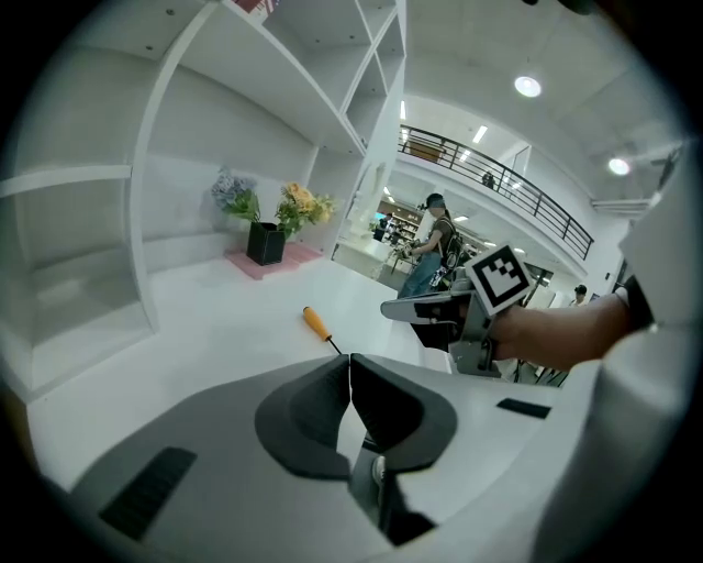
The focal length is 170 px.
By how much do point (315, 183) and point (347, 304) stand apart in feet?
2.017

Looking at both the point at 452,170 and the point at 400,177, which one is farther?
the point at 400,177

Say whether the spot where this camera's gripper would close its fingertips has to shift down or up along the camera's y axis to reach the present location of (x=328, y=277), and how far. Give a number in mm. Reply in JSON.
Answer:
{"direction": "up", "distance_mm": 53}

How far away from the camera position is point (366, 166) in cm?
131.5

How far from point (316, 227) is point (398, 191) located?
4275 millimetres

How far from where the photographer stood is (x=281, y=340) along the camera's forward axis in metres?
0.300

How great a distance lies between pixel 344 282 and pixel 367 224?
58.89 inches

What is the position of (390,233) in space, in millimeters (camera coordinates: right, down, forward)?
(1130, -1201, 4373)

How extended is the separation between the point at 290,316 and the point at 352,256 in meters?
1.034

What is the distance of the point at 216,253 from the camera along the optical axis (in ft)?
1.528

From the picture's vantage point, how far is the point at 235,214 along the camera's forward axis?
1.314 ft

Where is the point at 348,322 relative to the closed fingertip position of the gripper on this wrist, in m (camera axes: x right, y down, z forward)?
(-0.009, 0.065, 0.315)

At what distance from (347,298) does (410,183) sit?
458.9 centimetres

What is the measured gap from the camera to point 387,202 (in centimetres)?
453.5

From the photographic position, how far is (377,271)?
1354mm

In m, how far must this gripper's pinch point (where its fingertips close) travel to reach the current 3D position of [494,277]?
0.162

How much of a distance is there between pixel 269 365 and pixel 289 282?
298 mm

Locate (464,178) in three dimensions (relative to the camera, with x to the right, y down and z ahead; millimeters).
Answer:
(2725, -2347, 3129)

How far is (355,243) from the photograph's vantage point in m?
1.452

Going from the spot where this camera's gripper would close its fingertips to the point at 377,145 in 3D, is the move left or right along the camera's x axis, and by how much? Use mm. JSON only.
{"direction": "right", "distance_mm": 251}

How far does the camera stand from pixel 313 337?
33.9 cm

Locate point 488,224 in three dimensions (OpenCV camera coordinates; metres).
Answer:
(3.965, -1.505, 3.802)

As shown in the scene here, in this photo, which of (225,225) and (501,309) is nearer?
(501,309)

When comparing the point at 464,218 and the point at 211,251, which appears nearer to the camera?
the point at 211,251

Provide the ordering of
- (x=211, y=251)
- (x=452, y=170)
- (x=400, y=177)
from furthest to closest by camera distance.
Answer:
(x=400, y=177)
(x=452, y=170)
(x=211, y=251)

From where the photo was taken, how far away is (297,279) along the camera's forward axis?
532 millimetres

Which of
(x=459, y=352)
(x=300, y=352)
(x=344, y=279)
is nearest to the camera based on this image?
(x=459, y=352)
